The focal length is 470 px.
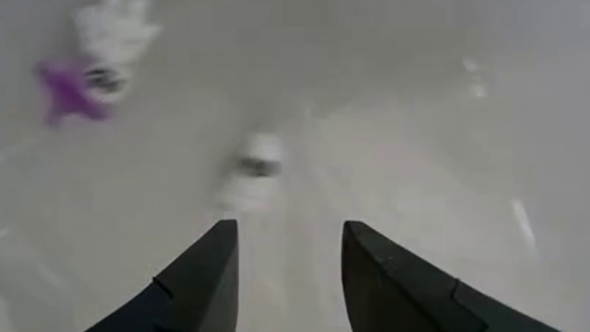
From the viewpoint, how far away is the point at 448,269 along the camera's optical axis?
0.171 meters

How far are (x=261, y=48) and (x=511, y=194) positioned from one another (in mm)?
94

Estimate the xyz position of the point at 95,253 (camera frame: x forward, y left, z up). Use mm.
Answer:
(167, 73, -32)

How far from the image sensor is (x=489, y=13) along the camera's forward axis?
132 millimetres

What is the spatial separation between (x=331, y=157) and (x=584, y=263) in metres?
0.099

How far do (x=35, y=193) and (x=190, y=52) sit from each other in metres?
0.076

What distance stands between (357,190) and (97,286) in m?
0.105

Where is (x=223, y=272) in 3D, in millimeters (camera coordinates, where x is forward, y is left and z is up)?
(78, 12, -18)

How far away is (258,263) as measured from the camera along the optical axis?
169 millimetres

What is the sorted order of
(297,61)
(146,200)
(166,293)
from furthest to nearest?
(146,200)
(297,61)
(166,293)

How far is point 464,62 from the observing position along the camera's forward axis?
138 mm

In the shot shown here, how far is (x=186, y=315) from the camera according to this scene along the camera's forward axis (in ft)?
0.206

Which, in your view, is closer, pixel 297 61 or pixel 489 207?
pixel 297 61

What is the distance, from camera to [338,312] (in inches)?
7.09

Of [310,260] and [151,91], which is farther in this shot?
[310,260]

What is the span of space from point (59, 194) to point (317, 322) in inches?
4.19

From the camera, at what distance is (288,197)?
0.157 metres

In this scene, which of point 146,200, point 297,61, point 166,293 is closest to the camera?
point 166,293

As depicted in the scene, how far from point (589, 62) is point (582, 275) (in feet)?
0.258

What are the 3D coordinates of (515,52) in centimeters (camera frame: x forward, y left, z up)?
(13.7, -6.2, 3.2)

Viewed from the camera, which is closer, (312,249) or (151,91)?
(151,91)

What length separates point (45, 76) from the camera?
0.137 m

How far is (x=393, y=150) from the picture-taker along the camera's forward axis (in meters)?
0.150
